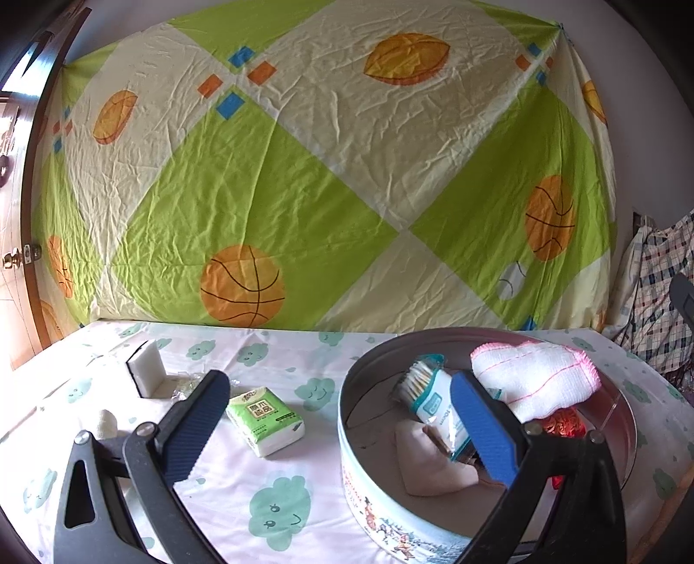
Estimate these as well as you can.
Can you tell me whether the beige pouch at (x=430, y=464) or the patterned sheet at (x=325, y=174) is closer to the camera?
The beige pouch is closer.
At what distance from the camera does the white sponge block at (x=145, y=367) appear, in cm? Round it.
I'd estimate 25 cm.
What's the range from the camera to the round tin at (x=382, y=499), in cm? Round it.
I'd say 10 cm.
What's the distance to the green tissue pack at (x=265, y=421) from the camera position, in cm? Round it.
I'd say 20 cm.
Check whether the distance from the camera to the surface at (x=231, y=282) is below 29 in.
Yes
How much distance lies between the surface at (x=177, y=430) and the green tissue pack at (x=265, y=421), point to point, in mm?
About 154 mm apart.
